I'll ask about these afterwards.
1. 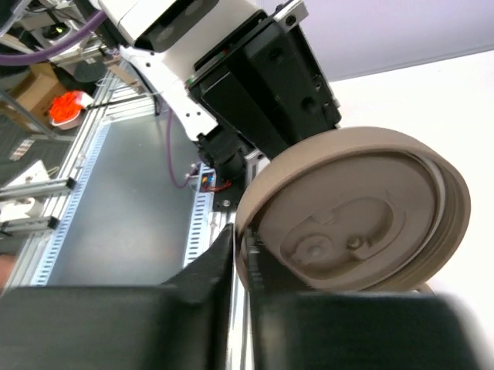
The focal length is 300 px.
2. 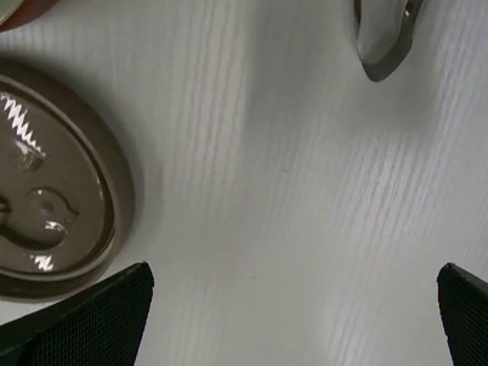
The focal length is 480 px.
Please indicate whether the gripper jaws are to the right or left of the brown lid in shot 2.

right

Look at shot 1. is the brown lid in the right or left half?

right

